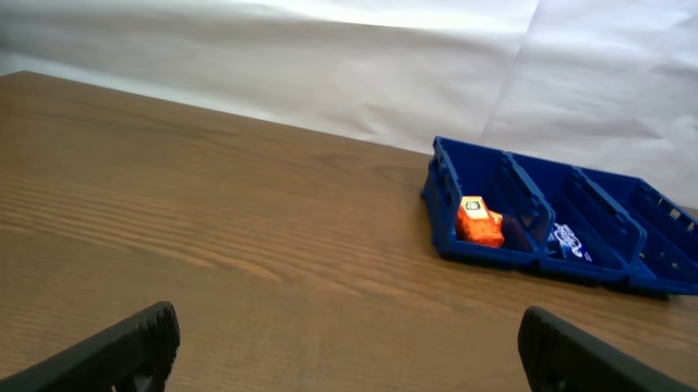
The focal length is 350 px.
To be in line with the blue three-compartment tray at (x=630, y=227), the fingertips should slide 28.7 centimetres to the right.
Moving straight along its axis, the tool tip reaches the level of the blue three-compartment tray after 26.3 centimetres.
